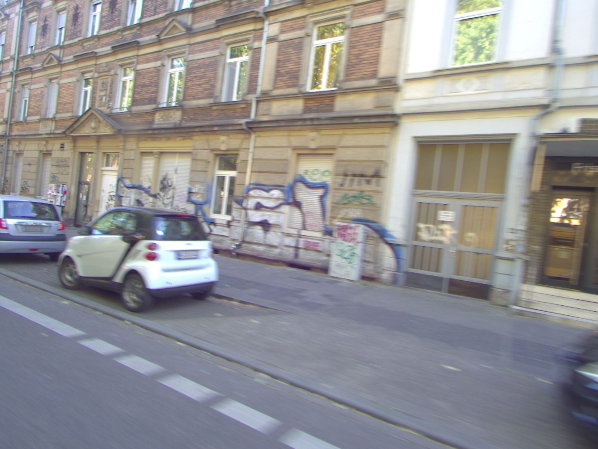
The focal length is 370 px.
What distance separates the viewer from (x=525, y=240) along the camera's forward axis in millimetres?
8287

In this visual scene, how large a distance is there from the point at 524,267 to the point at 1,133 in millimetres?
27307

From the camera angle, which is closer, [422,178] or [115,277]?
[115,277]

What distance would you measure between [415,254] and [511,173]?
284 cm

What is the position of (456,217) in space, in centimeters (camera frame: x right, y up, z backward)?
(392, 15, -929)

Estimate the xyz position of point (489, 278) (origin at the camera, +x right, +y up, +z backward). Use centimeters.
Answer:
(450, -122, -881)

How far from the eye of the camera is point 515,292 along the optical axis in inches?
320

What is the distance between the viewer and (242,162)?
41.4 feet

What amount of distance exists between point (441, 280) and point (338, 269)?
8.52ft

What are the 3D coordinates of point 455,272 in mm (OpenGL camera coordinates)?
(3880, -1155, -9218)

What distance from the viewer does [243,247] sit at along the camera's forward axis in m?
12.1

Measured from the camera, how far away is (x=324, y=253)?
10750 millimetres

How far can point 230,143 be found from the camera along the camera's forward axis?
1288 centimetres

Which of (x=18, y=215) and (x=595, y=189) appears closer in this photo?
(x=595, y=189)

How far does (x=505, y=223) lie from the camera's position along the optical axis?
28.1ft

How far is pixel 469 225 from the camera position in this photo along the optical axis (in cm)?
912

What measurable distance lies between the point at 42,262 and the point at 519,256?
36.6 feet

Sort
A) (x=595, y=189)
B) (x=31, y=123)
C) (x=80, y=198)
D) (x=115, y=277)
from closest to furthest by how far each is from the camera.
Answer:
(x=115, y=277), (x=595, y=189), (x=80, y=198), (x=31, y=123)

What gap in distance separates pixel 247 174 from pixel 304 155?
7.02 ft

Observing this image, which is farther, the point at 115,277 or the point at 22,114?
the point at 22,114

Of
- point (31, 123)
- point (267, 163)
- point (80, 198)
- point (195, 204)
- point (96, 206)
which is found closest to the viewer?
point (267, 163)

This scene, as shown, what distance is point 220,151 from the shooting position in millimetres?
13268

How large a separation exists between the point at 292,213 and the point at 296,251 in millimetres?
1210
